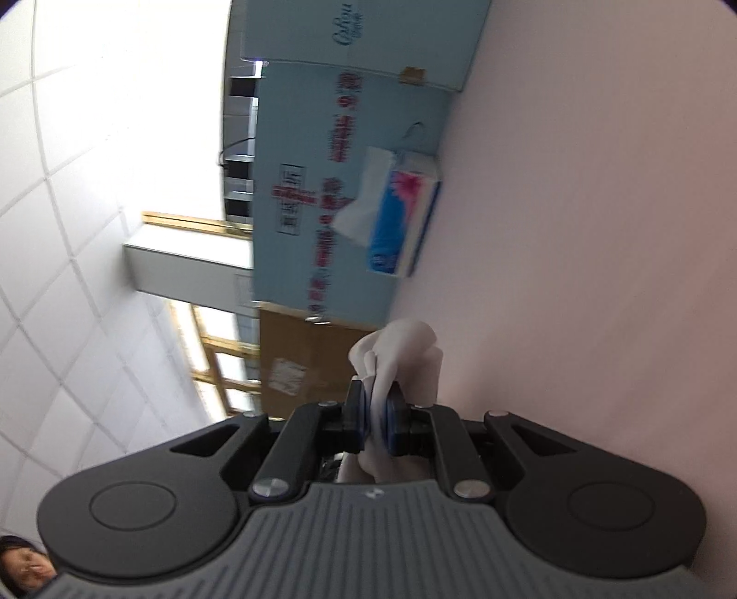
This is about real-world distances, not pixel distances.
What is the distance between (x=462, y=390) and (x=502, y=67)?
0.253 metres

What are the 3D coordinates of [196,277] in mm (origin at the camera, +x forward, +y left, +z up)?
(2487, 1394, 223)

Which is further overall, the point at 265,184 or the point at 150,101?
the point at 150,101

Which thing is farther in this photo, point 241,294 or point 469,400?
point 241,294

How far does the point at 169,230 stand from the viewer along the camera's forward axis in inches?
101.57

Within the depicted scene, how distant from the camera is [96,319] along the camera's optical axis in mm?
2059

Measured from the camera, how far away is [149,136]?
222.5 centimetres

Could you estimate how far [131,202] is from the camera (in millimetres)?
2264

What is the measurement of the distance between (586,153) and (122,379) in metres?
3.428

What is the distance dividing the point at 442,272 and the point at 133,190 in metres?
2.968

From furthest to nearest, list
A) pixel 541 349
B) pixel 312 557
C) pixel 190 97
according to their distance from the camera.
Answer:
pixel 190 97 → pixel 541 349 → pixel 312 557

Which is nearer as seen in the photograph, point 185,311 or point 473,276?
point 473,276

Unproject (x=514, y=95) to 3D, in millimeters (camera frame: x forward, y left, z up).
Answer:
(189, -99, 145)

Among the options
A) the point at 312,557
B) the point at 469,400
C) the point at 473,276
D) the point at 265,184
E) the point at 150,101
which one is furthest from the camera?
the point at 150,101

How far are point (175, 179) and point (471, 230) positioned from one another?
3.384m

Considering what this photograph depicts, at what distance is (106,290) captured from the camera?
2153 millimetres

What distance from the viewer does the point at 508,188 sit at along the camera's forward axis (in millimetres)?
190

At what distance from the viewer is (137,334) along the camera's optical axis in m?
2.728

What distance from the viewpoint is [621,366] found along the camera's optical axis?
79mm

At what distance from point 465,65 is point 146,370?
3682mm

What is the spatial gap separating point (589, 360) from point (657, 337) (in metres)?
0.030

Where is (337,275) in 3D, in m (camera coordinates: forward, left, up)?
(0.630, 0.061, 0.056)

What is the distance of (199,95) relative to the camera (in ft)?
8.097
